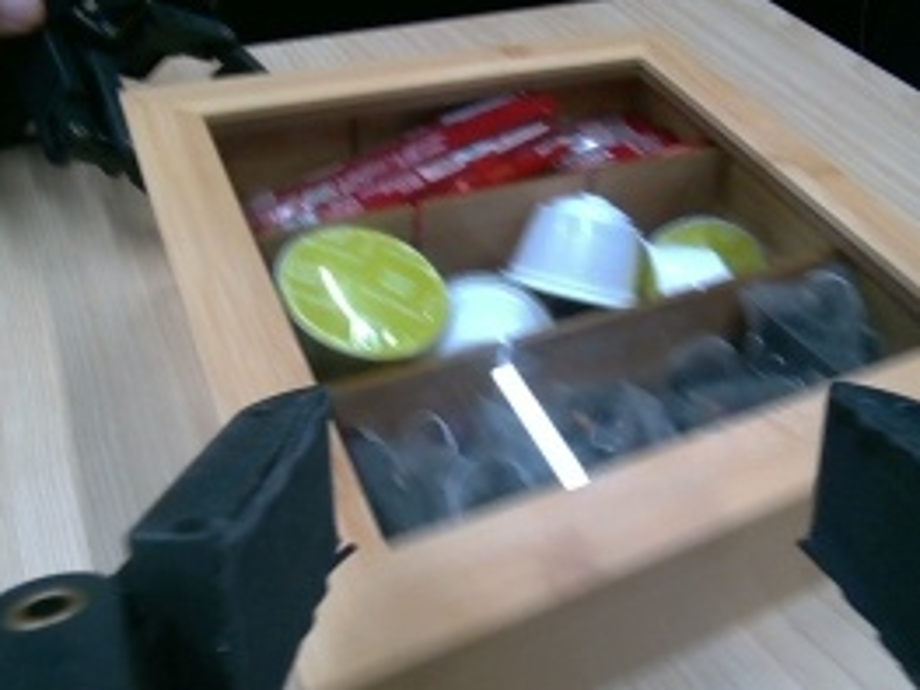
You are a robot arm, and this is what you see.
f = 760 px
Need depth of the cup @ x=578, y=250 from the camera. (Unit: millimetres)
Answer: Approx. 258 millimetres
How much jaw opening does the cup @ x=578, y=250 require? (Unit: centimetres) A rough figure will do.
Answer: Approx. 4 centimetres
